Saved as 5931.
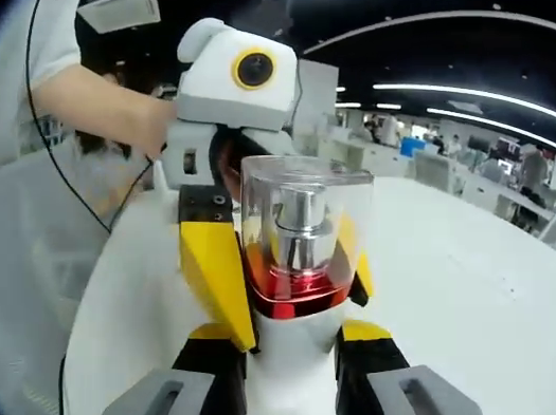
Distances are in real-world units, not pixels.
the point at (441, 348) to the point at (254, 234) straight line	23.3 centimetres
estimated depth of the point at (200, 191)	10.0 centimetres
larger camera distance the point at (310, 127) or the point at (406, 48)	the point at (310, 127)
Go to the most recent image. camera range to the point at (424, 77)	338.1 centimetres
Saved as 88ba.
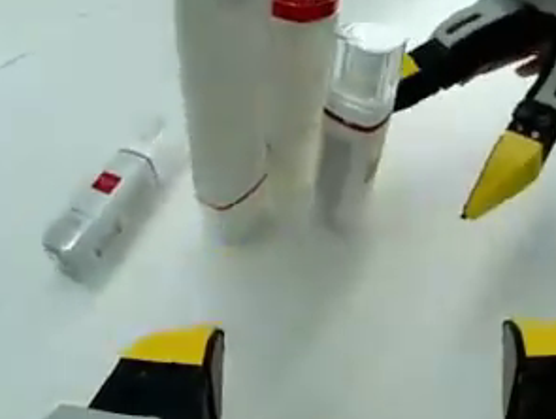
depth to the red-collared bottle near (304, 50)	18.2 centimetres
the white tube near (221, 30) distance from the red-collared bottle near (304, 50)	5.6 centimetres
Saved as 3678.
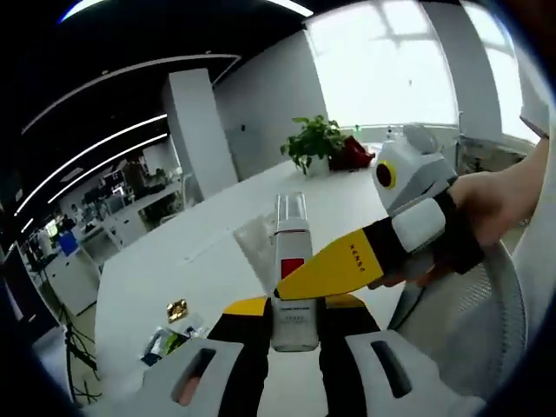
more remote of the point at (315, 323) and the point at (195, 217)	the point at (195, 217)
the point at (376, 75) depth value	158.0 centimetres
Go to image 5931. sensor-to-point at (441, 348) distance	14.9 centimetres
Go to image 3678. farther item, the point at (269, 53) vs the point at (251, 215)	the point at (269, 53)
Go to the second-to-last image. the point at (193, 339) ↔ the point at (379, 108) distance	12.7 centimetres
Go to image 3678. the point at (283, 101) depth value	257.5 centimetres
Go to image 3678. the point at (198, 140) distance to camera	259.1 centimetres
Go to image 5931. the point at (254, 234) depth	7.2 centimetres
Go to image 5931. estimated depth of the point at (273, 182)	6.4 centimetres
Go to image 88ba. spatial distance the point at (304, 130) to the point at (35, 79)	30.8 centimetres
